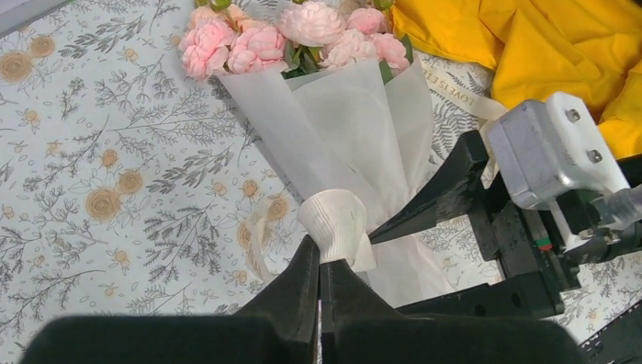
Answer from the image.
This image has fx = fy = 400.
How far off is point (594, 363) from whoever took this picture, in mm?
477 millimetres.
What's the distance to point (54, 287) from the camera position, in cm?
Looks like 45.6 centimetres.
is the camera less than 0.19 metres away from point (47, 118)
no
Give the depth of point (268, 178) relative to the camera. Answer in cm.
48.6 centimetres, roughly.
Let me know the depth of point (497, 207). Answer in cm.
About 24.7 centimetres from the camera.
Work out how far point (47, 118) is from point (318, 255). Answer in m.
I'd say 0.498 metres.
